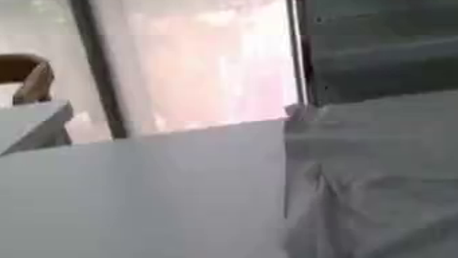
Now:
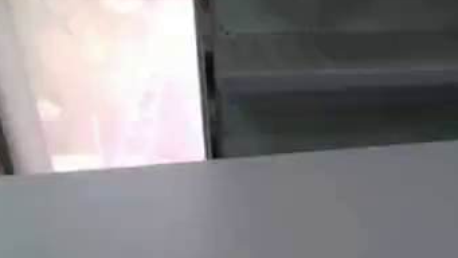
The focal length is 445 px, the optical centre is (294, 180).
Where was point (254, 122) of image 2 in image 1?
[349, 106]
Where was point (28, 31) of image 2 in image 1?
[143, 39]
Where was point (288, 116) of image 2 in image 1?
[382, 97]
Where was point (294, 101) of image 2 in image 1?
[388, 81]
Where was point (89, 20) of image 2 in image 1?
[193, 24]
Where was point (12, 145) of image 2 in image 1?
[134, 143]
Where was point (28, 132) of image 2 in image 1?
[146, 130]
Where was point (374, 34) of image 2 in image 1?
out of view
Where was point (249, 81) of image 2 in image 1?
[343, 60]
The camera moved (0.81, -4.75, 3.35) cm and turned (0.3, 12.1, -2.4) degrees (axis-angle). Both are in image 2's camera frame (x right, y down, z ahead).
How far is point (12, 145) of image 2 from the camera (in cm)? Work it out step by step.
Match in image 1: (134, 143)
Lens distortion: small
Without the rotation = (134, 143) rotated by (-0.3, -12.1, 2.4) degrees = (19, 132)
Disparity in y = 132 − 145 = -13 px
Pixels from centre = 132 − 180 = -48 px
Depth = (focal length × move down − pixels from centre × move ahead) / disparity = (445 × (-4.75) − (-48) × 3.35) / (-13) = (-2113.75 − (-160.8)) / (-13) = -1952.95 / (-13) = 150.2 cm
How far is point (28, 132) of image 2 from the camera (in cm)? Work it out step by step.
Match in image 1: (146, 130)
Lens distortion: small
Without the rotation = (146, 130) rotated by (-0.3, -12.1, 2.4) degrees = (35, 119)
Disparity in y = 119 − 132 = -13 px
Pixels from centre = 119 − 180 = -61 px
Depth = (focal length × move down − pixels from centre × move ahead) / disparity = (445 × (-4.75) − (-61) × 3.35) / (-13) = (-2113.75 − (-204.35)) / (-13) = -1909.4 / (-13) = 146.9 cm
